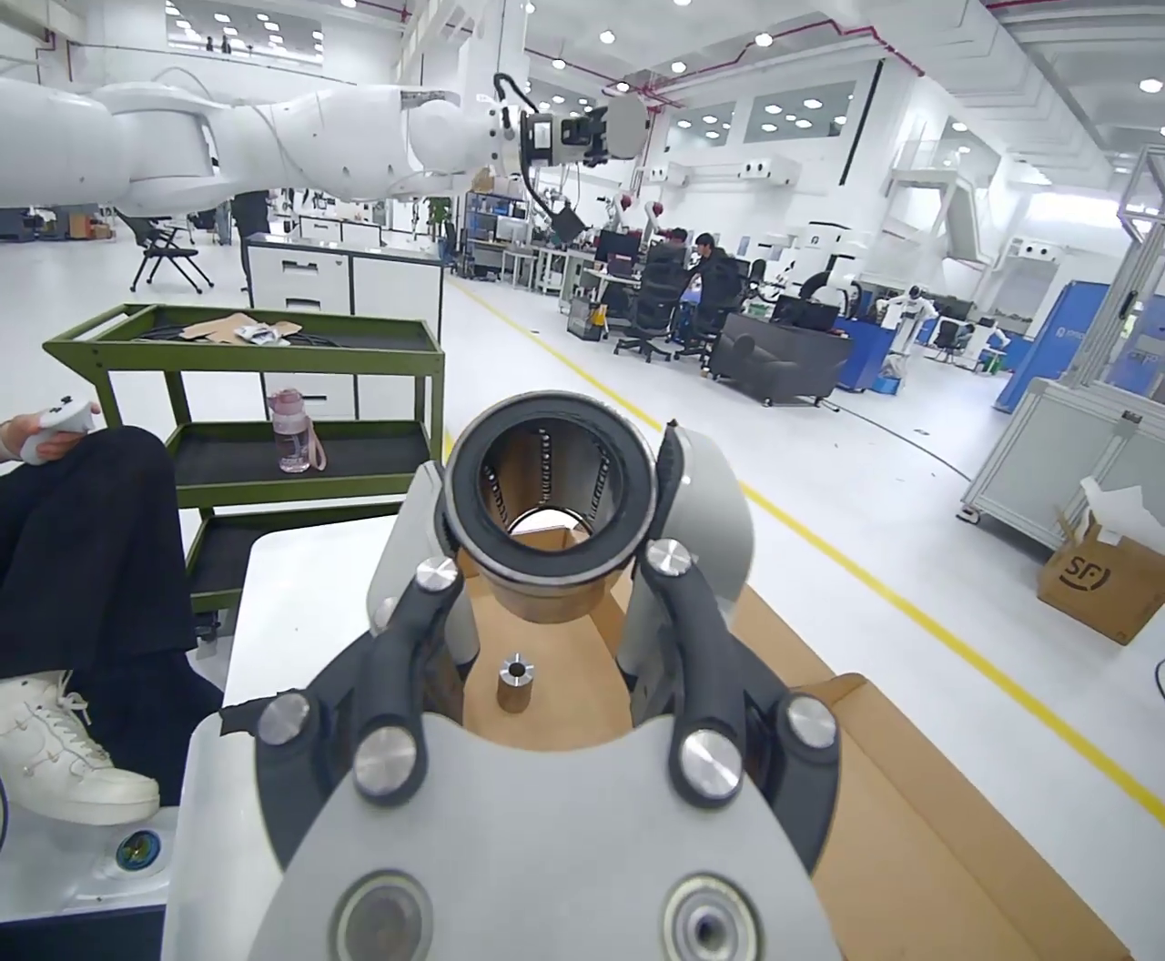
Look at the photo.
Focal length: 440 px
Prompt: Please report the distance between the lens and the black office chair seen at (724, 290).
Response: 403.7 cm, roughly.

